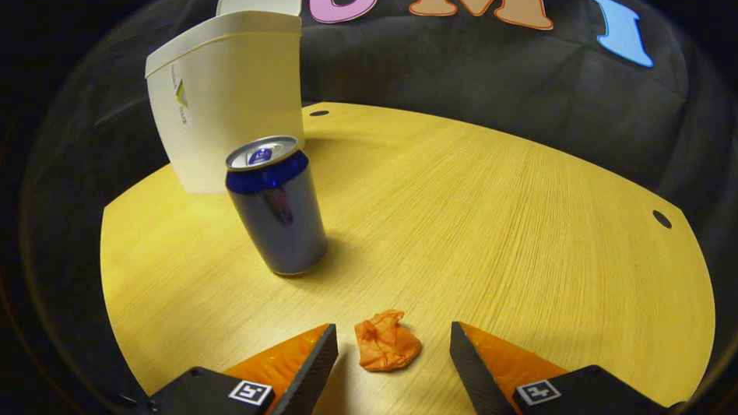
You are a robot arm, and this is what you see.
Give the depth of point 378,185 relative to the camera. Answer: 0.282 meters
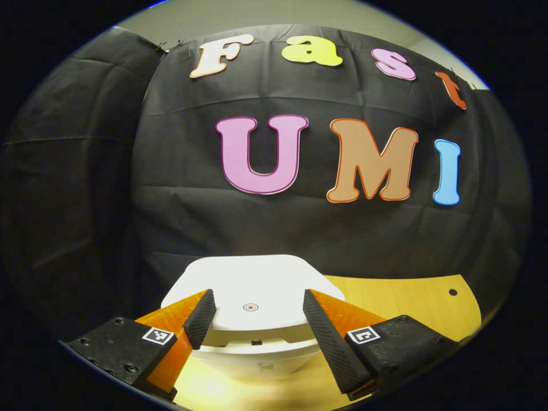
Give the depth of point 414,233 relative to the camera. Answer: 0.517 meters
